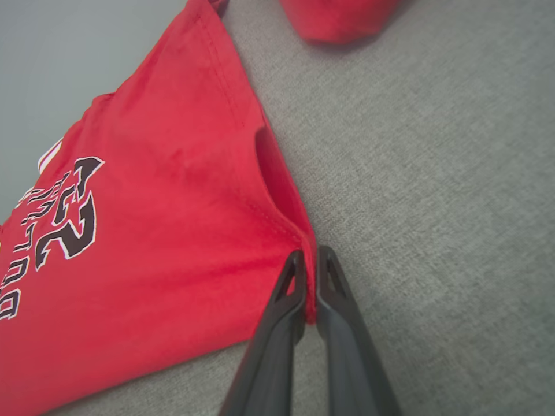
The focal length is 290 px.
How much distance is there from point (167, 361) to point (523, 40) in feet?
0.619

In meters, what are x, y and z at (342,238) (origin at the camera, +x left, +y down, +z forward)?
(-0.024, 0.011, 0.103)

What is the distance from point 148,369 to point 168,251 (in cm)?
5.5

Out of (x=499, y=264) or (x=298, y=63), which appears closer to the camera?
(x=499, y=264)

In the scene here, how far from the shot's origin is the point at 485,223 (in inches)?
3.13

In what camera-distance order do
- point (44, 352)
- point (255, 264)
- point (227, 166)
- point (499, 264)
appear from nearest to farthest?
point (499, 264), point (255, 264), point (227, 166), point (44, 352)

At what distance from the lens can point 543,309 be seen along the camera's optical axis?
6.5cm

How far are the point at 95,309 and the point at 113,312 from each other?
0.016 metres

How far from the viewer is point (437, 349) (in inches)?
2.96

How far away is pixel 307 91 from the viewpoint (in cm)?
14.2

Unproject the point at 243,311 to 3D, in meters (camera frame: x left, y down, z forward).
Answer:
(0.013, 0.041, 0.112)

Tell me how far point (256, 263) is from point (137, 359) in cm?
7.6

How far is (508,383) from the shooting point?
0.212 feet

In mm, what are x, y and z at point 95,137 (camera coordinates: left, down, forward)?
(147, -57, 252)

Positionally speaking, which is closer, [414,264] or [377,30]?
[414,264]

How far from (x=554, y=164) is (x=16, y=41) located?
70.5cm

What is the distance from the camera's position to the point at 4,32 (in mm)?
490

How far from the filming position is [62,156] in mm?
289

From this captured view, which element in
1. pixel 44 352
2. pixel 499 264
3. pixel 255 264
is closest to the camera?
pixel 499 264

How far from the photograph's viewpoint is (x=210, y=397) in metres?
0.111

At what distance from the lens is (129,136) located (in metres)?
0.210

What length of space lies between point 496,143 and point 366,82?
6.0cm

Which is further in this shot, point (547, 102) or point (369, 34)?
point (369, 34)
